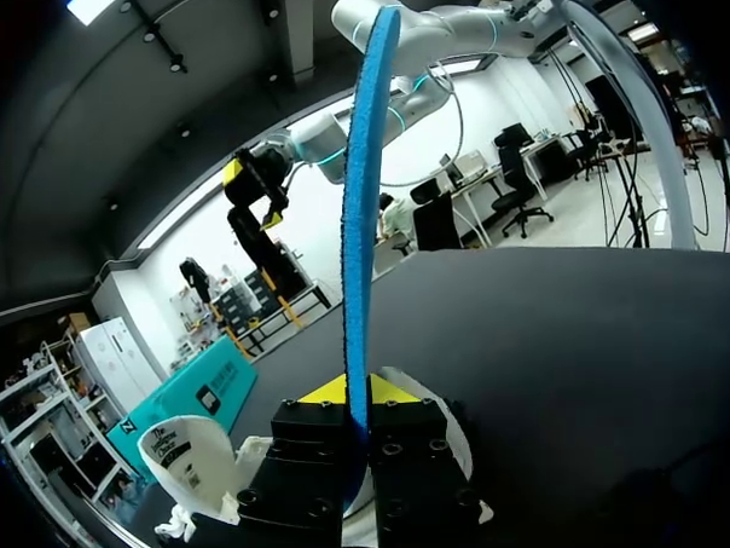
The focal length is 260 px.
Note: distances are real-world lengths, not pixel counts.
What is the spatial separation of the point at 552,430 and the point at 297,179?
3327 mm

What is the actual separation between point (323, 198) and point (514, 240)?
233.7 cm

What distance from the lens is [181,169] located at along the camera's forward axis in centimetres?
245.8

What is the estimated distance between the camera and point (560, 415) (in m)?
0.125

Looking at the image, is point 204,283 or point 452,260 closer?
point 452,260

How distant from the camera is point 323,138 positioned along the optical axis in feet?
1.670

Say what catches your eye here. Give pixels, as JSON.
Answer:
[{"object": "blue insole", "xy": [365, 201]}]

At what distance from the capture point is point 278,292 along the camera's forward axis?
242.5 cm

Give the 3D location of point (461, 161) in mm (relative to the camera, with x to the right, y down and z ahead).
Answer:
(1414, -1653, 3310)

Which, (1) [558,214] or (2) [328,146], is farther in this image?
(1) [558,214]

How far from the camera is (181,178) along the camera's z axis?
97.71 inches

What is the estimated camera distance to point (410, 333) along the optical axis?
1.343 feet

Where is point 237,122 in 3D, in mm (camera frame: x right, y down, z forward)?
(-1604, -1931, 2534)

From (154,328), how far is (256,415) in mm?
3544

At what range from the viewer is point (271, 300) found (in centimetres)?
267.9

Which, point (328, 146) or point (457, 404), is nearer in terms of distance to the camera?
point (457, 404)

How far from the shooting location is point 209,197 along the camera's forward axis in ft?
9.481

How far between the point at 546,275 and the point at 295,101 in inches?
134.81
